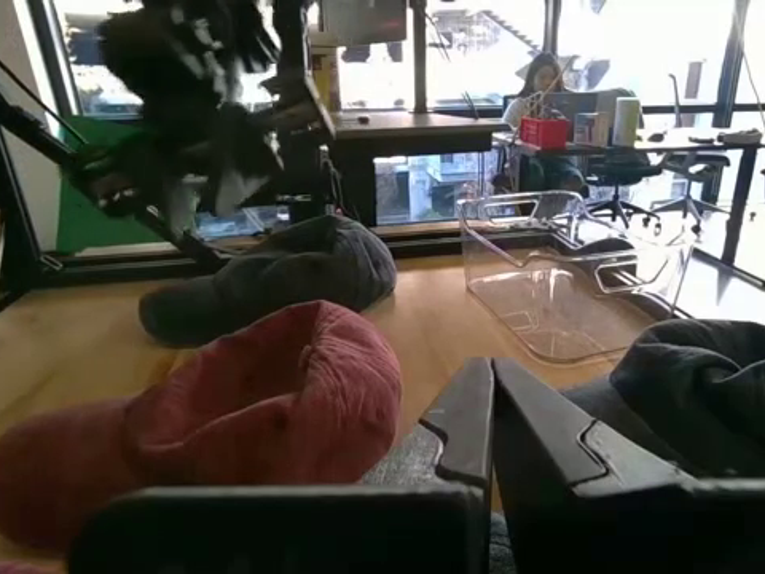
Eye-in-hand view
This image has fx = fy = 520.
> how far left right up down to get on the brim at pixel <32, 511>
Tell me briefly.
Just 8.8 in to the left and 5.7 in down.
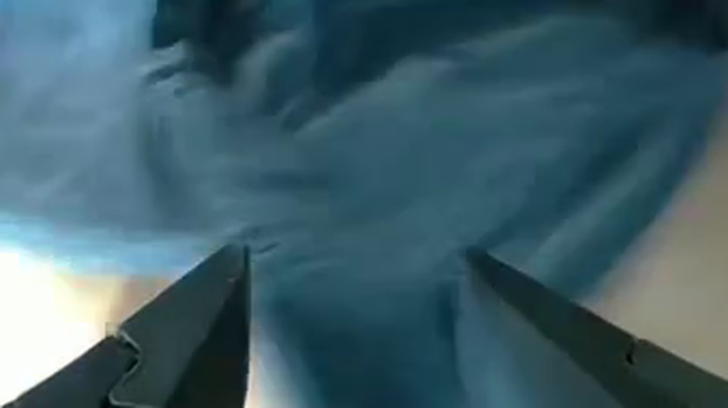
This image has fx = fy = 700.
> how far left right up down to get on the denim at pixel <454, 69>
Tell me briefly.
Just 1.1 in to the right and 0.7 in up.
